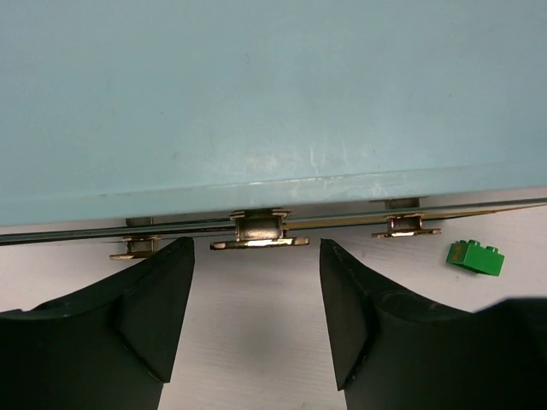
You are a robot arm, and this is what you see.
**Suppose a depth sensor read the small green brick at (474, 256) as exactly as far away as the pale drawer knob, and the reading for the pale drawer knob was accurate. Was the reading for the small green brick at (474, 256) too high or too low?**
too low

**To push the small green brick at (474, 256) toward the pale drawer knob, which side of the small green brick at (474, 256) does my hand go on, left or right, from the camera's view?**
right

**Where should a robot be, left or right of the small green brick at (474, 256), to push it away from the side edge of the picture it's nearest?**
right

